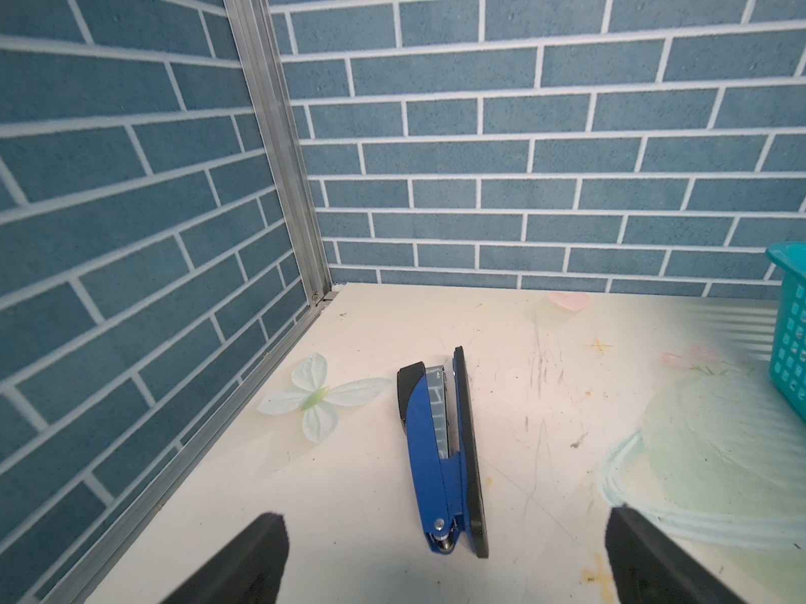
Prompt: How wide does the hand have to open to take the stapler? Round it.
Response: ~5 centimeters.

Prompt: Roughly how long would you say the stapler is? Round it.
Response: ~13 centimeters.

